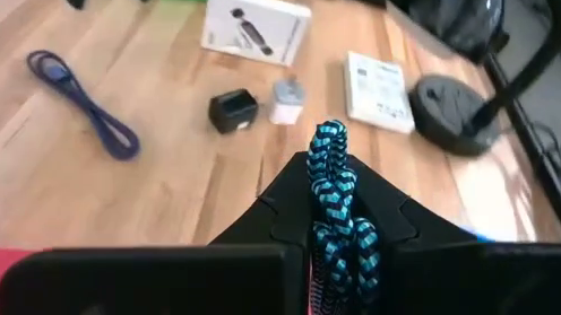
Wiping the photo from its right edge toward its left edge, which gets reached sooner, the small dark block seen at 232,110 or the short stretch?
the short stretch
If the picture were reflected across its vertical centre line, is the small dark block seen at 232,110 then to the right or left of the white card seen at 376,89?
right
Stretching a string straight from the camera to each, which of the short stretch or the small dark block seen at 232,110 needs less string?
the short stretch
Which would you need a bigger bag to carry, the white box seen at 257,20 or the small dark block seen at 232,110?
the white box
The white card seen at 376,89 is smaller than the small dark block seen at 232,110 in real life: true or false?
false
Sliding the camera sideways to centre the white card seen at 376,89, which way should it move, right or left?
right
